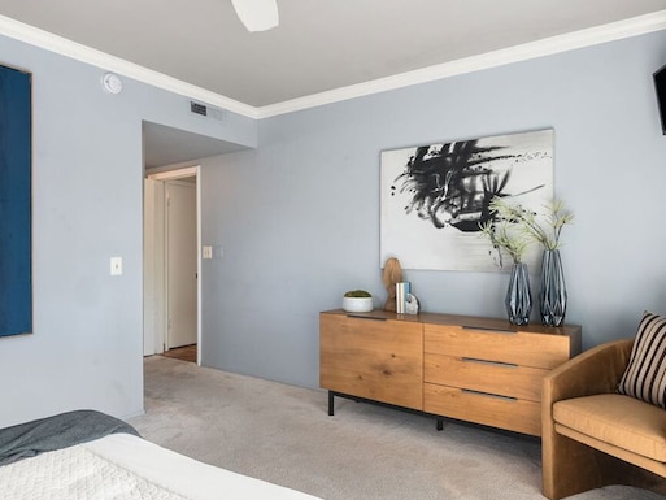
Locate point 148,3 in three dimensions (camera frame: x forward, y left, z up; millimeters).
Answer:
(2479, 984, 1313)

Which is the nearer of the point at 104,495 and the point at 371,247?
the point at 104,495

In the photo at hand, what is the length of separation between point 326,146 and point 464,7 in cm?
166

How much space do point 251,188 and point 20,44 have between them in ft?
6.94

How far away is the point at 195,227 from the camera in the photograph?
6.00m

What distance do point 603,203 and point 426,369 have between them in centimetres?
146

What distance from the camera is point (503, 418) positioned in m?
2.65

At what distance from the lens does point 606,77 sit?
2.81 m

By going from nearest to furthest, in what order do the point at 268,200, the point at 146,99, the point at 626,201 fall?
the point at 626,201
the point at 146,99
the point at 268,200

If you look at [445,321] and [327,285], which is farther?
[327,285]

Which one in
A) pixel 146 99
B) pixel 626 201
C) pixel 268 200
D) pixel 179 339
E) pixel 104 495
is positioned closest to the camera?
pixel 104 495

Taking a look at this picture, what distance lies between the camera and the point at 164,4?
8.18 ft

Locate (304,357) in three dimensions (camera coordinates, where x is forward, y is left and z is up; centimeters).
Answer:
(408, 25, -95)

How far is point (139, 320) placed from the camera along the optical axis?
11.0 ft

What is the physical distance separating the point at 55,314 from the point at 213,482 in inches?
87.3

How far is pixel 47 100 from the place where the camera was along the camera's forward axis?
2.85 m

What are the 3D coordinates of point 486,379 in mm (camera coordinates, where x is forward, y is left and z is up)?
(2716, -889, -756)

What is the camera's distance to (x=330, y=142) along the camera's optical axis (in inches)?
155

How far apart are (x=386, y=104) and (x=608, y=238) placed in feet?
6.00

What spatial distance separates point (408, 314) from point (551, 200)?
1186mm

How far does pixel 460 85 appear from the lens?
10.9ft

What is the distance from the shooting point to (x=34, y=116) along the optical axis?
2.79 m

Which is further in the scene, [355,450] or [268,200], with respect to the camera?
[268,200]
